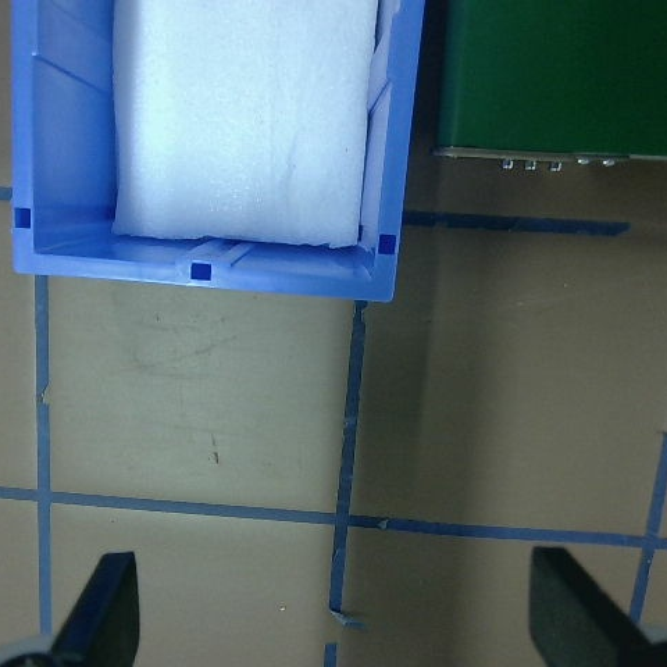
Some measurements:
Should the TCP slide left or right to align with the blue bin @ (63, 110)? Left.
the depth at the blue bin? 14.1 in.
need the TCP aimed at the blue bin, camera frame up or down? Up.
